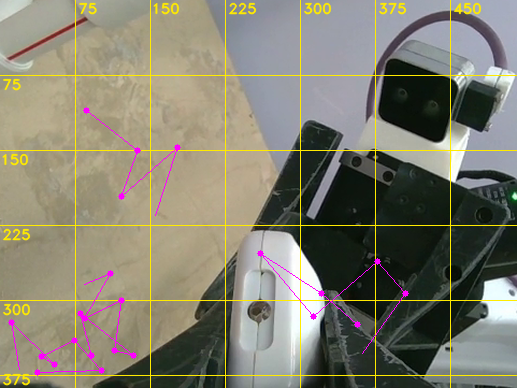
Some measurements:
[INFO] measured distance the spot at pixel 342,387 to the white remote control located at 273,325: 25 millimeters.
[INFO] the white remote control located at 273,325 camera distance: 98 millimeters.
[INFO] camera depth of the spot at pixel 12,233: 326 millimeters.
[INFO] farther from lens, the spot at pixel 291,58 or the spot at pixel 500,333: The spot at pixel 291,58.
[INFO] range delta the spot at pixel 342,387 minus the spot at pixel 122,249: -329 millimeters.
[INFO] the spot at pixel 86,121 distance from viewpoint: 410 millimeters.
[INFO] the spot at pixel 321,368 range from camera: 104 millimeters.
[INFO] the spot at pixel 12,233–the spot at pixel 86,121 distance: 124 millimeters.
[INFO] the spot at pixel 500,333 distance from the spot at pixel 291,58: 486 millimeters.
